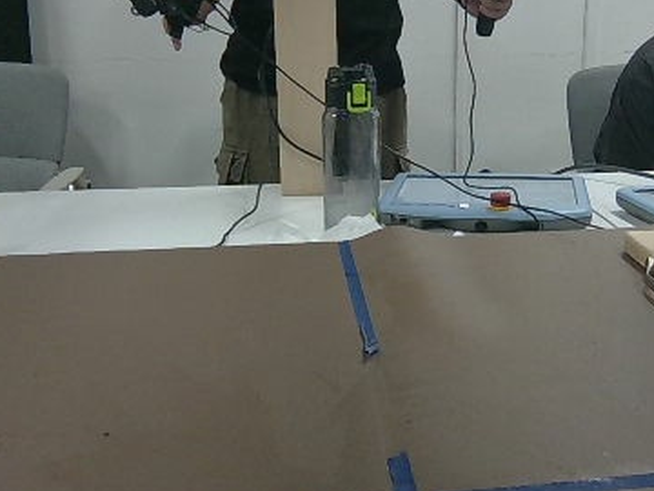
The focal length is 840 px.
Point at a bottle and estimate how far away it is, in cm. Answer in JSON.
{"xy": [351, 113], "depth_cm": 97.2}
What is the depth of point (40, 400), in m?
0.467
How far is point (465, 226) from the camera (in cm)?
114.7
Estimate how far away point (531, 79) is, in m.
2.745
